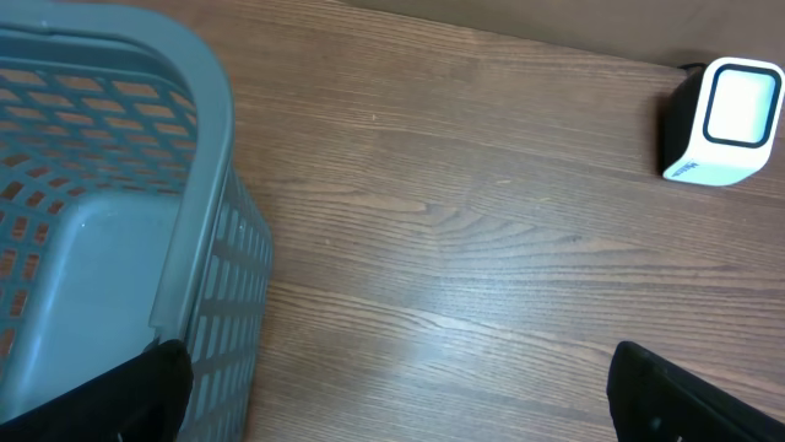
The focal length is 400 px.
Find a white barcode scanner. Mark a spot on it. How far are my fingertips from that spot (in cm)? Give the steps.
Where the fingertips would meet: at (391, 363), depth ≈ 9.5 cm
White barcode scanner: at (720, 117), depth ≈ 43.0 cm
Forward = object depth − fingertip depth = 43.0 − 9.5 = 33.5 cm
Right of the fingertips ≈ 35.6 cm
Down from the fingertips ≈ -14.9 cm
Distance = √(forward² + right² + down²) = √(33.5² + 35.6² + (-14.9)²) = 51.1 cm
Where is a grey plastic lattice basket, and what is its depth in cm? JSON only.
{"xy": [137, 246], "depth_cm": 44.4}
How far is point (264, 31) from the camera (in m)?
0.53
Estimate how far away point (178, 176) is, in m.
0.39
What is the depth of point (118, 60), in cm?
21.4
